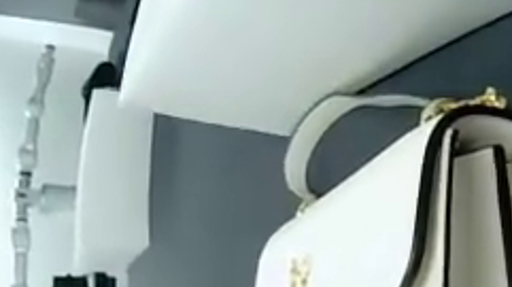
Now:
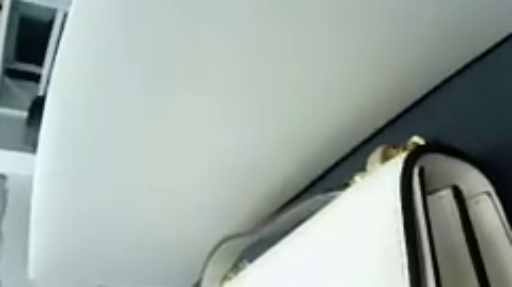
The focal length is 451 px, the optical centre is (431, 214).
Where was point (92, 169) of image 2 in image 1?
out of view
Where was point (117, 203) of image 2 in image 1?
[260, 15]
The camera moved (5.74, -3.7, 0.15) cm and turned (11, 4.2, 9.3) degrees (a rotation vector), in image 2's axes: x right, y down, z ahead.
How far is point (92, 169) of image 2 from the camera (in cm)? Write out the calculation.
In image 1: out of view, so can't triangulate
Depth ≈ 16.7 cm
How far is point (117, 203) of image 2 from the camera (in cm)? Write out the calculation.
In image 1: (260, 15)
Lens distortion: too large to triangulate
Depth ≈ 19.6 cm
